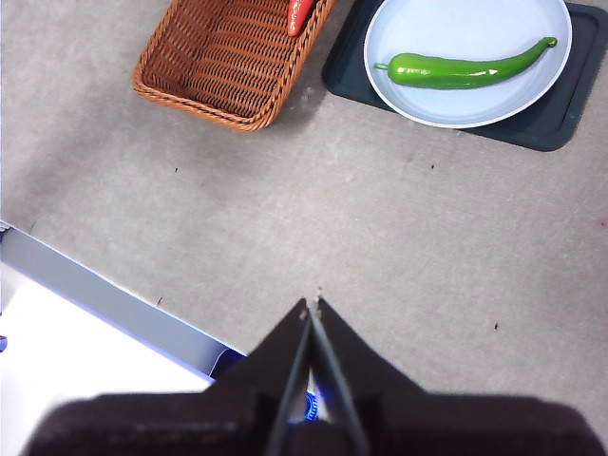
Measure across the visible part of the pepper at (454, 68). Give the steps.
True size ≈ 14.3 cm
Edge pixels: (389, 76), (537, 59)
Size in pixels = √((537 − 389)² + (76 − 59)²) = 149 px
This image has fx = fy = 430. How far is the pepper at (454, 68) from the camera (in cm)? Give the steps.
Distance from the camera = focal length × true size ÷ size in pixels = 430 × 14.3 ÷ 149 = 41.3 cm
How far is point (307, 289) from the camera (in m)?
0.439
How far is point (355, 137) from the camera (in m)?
0.471
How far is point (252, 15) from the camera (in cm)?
53.8
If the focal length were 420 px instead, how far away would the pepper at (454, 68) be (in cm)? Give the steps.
Distance from the camera = focal length × true size ÷ size in pixels = 420 × 14.3 ÷ 149 = 40.3 cm
